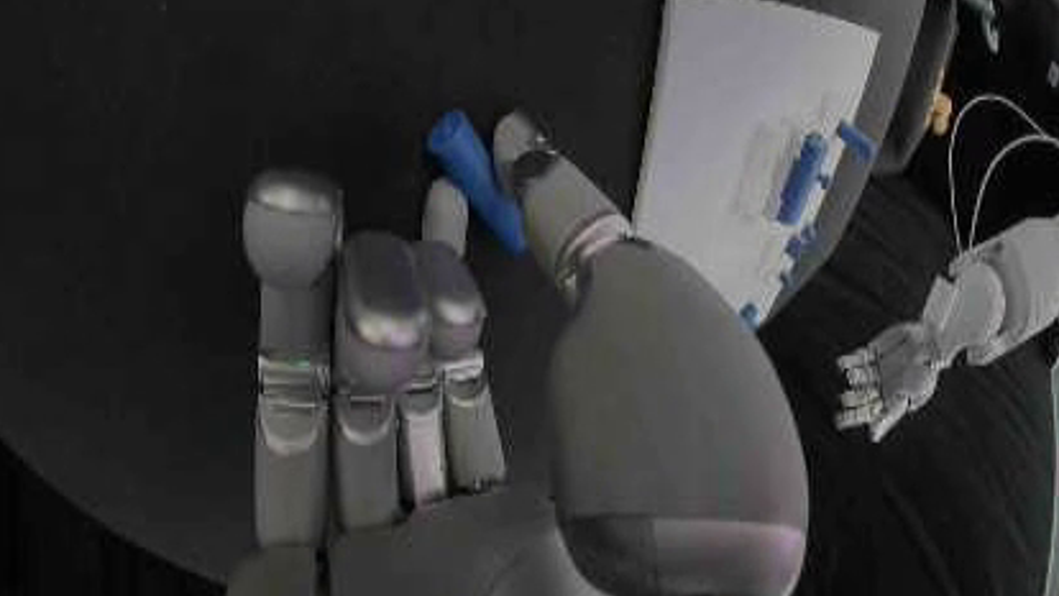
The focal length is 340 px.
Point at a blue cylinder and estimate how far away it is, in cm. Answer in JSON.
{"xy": [451, 139], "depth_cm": 10.0}
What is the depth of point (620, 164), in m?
0.152
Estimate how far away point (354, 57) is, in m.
0.083
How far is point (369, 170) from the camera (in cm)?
10.3
